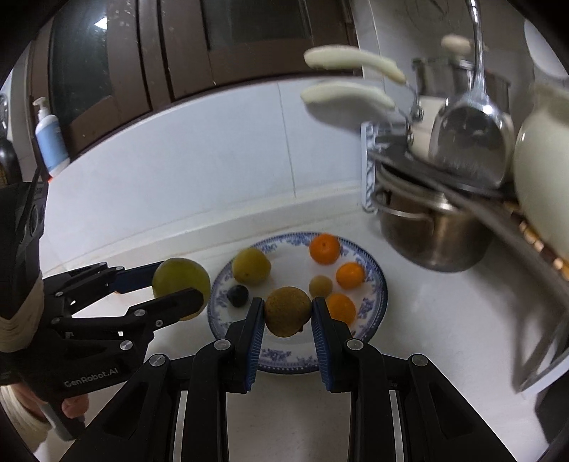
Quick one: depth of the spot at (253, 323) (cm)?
That's 8.7 cm.
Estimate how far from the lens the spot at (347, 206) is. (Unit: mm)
It's 377 mm away.
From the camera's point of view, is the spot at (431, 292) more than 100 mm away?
Yep
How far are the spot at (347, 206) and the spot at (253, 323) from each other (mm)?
Straight line: 330 mm.
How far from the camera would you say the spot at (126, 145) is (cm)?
About 24.3 cm.
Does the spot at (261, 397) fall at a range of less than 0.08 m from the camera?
Nope
